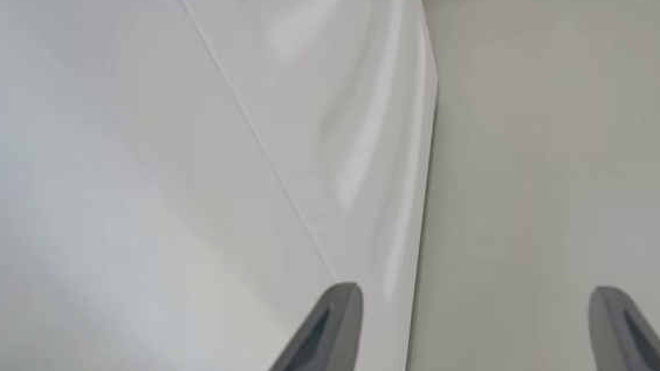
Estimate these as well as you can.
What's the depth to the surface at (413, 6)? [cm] 53.2cm
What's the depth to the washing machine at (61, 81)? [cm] 15.4cm
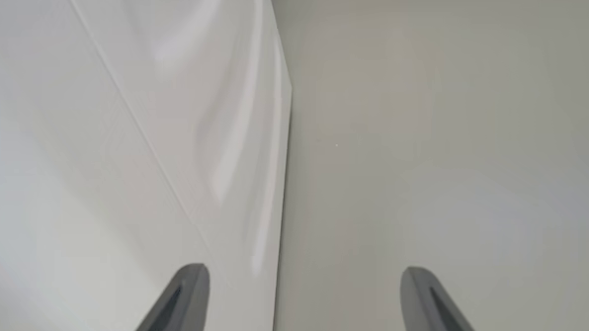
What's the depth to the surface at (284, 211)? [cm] 51.4cm
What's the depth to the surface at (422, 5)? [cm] 76.5cm
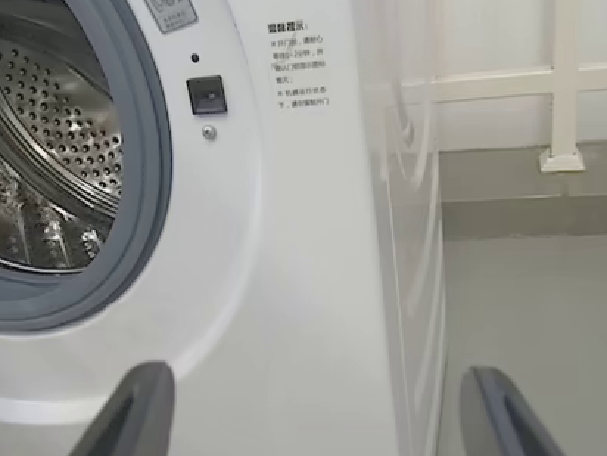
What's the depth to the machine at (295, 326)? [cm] 47.1cm
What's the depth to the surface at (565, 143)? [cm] 121.5cm
